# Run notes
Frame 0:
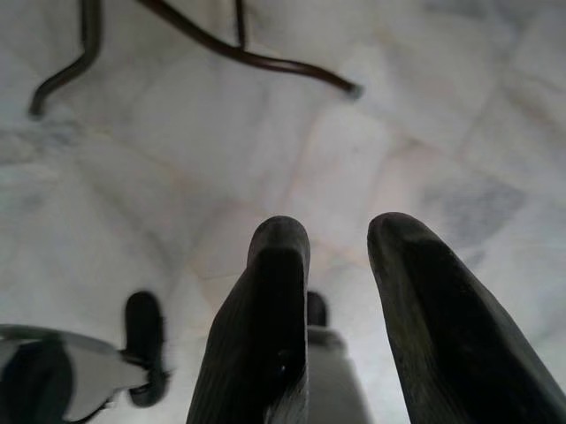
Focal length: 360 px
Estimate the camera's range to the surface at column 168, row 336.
25.1 inches
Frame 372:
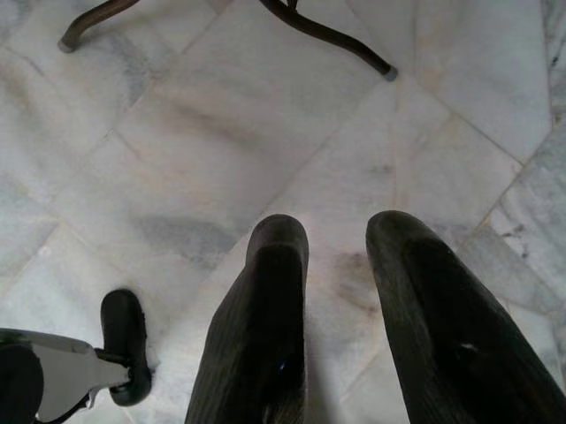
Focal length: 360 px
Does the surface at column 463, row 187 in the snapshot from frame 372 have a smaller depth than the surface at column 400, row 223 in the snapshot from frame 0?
nope
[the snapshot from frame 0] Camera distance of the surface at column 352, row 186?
25.8 inches
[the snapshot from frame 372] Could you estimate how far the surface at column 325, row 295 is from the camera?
25.2 inches
